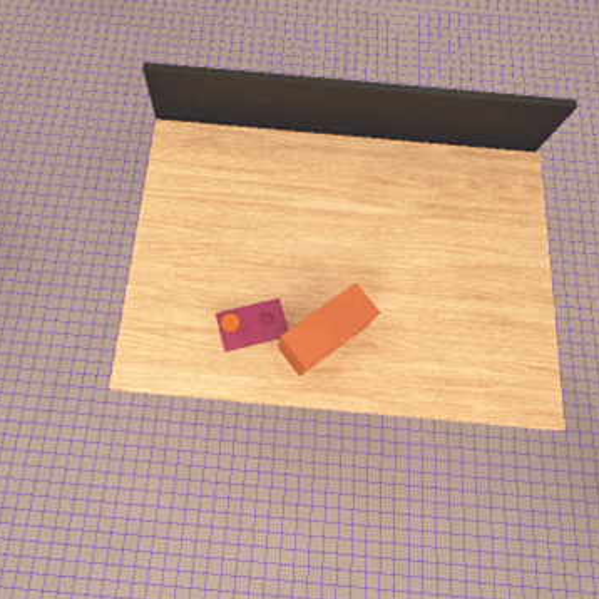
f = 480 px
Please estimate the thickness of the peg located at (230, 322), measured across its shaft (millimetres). 36
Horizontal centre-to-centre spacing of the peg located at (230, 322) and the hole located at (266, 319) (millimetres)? 73
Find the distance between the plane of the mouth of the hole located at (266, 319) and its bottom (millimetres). 12
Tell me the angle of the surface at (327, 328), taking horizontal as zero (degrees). 0
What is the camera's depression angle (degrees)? 70
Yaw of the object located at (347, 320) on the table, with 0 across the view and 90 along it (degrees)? 38
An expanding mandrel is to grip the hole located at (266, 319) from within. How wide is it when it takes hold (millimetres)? 32
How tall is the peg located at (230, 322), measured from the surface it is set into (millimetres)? 13
